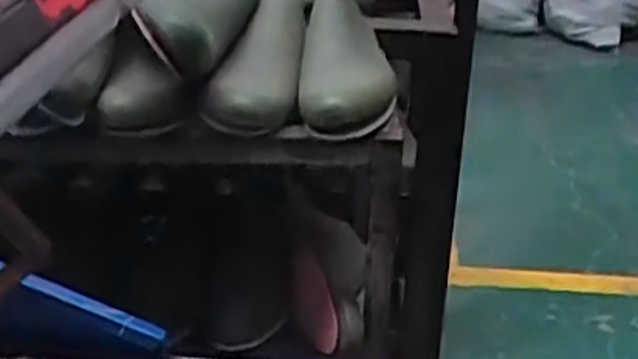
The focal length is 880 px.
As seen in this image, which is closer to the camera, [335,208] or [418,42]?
[418,42]

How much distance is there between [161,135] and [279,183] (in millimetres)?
340

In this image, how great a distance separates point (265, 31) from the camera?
88.3cm

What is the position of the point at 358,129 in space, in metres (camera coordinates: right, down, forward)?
(0.036, -0.045, 0.796)

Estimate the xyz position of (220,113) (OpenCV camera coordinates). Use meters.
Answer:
(-0.090, -0.060, 0.808)

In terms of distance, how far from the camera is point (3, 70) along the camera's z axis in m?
0.389

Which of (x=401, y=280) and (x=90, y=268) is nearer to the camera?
(x=90, y=268)

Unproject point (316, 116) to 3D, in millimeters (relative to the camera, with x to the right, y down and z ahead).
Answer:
(-2, -57, 796)

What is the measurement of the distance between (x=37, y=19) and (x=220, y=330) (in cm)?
56.9

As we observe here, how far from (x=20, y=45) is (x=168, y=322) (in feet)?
1.894

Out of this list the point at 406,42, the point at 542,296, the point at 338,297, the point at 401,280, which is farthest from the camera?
the point at 542,296

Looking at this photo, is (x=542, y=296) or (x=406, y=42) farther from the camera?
(x=542, y=296)

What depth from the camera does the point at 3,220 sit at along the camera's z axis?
0.351 metres

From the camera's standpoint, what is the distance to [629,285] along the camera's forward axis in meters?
2.674

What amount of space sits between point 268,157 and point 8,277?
462 millimetres

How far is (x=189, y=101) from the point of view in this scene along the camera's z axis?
78.1 cm

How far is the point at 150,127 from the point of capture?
75.7 centimetres

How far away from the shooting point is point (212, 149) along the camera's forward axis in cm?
77.8

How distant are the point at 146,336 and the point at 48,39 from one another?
42.6 centimetres

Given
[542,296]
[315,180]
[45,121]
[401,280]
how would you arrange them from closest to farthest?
[45,121]
[315,180]
[401,280]
[542,296]

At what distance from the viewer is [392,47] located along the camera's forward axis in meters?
1.042

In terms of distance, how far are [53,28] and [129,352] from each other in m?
0.442

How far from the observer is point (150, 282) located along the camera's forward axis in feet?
2.932
